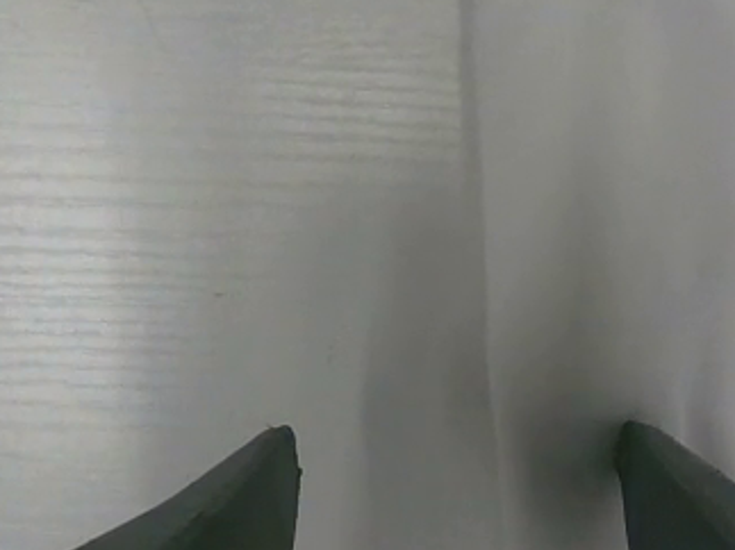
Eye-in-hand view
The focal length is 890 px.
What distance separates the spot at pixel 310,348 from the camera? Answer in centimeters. 19.0
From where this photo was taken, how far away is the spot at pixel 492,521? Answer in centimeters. 19.1
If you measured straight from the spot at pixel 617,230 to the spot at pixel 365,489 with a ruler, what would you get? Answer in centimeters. 7.8
